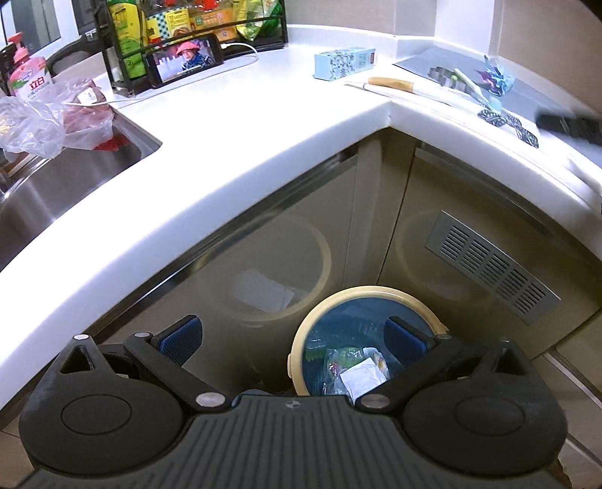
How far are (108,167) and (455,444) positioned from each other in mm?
633

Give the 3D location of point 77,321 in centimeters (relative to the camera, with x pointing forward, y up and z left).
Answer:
(15.8, -4.9, 16.6)

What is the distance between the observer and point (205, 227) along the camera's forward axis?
21.5 cm

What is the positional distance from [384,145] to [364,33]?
0.311m

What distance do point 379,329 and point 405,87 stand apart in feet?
1.630

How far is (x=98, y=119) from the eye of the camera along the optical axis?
1.273ft

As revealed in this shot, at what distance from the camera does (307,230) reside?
0.352 meters

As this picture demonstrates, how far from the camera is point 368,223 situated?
1.642 feet

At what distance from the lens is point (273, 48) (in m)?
0.551

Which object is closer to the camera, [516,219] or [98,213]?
[98,213]

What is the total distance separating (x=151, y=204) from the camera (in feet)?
0.655

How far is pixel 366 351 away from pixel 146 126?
0.630 metres

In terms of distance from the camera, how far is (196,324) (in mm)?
130

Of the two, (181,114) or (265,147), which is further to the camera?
(181,114)

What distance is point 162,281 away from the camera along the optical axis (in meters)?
0.221

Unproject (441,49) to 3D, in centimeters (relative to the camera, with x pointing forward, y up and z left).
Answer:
(48.4, 50.4, -34.6)

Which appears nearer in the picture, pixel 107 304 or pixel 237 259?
pixel 107 304

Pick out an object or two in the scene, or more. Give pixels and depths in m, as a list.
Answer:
- cream-rimmed blue trash bin [369,289]: 0.519 m
- knife [391,85]: 0.307 m
- phone [184,60]: 0.436 m
- black-and-white patterned wrapper [507,122]: 0.240 m
- blue-purple wrapper [494,78]: 0.380 m
- vent grille [489,263]: 0.359 m
